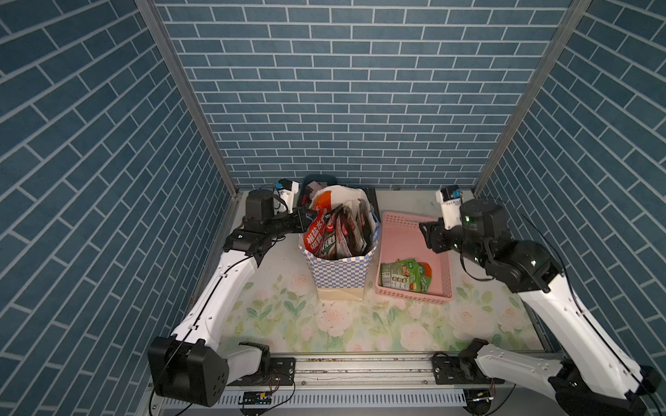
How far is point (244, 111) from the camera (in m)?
0.97
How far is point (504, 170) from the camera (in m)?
1.08
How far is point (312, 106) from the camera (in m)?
0.96
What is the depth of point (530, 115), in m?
0.93
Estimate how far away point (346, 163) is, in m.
1.16
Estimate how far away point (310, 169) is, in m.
1.19
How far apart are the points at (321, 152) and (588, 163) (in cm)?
89.0
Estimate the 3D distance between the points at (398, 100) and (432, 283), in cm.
68.0
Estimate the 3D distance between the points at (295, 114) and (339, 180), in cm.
36.4
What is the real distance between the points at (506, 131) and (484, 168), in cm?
20.4
